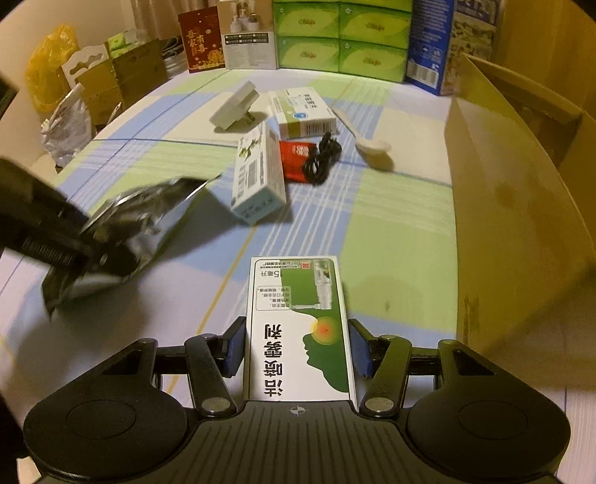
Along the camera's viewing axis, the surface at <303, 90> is 14 inches out.
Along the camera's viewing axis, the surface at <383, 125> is 13 inches out.
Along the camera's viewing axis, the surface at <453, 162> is 10 inches out.
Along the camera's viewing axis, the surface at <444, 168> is 11 inches out.
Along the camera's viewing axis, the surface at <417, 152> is 12 inches out.
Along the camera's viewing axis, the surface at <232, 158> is 12 inches out.
